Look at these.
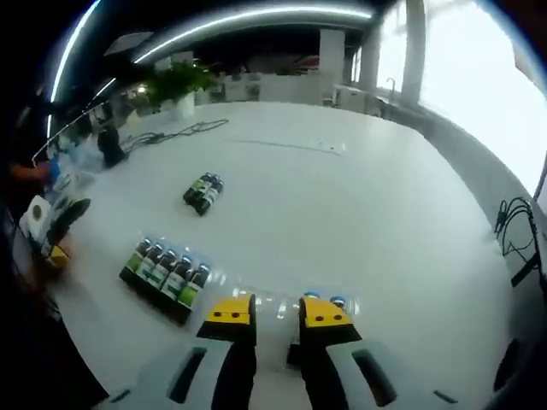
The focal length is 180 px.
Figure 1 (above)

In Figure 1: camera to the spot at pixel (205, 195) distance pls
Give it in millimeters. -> 251 mm
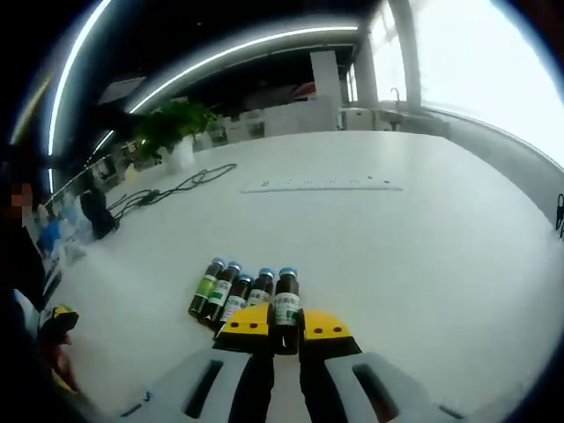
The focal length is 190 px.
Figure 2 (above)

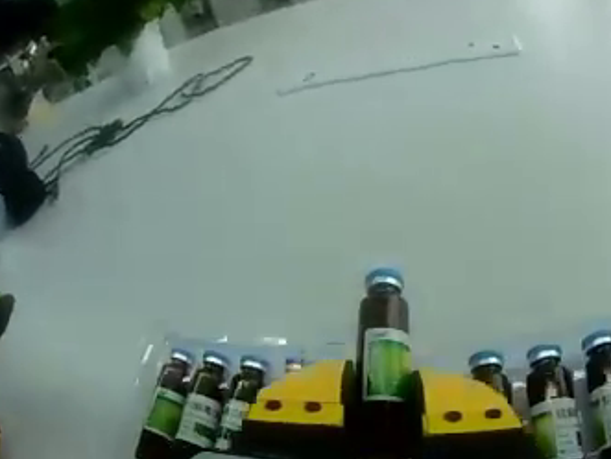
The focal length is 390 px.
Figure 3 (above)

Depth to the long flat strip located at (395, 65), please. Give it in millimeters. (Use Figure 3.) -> 408 mm
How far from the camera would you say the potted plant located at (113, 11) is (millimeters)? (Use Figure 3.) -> 654 mm
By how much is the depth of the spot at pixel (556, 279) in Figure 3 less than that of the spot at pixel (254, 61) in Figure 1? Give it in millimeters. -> 3419 mm
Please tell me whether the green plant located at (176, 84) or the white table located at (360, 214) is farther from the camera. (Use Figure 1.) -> The green plant
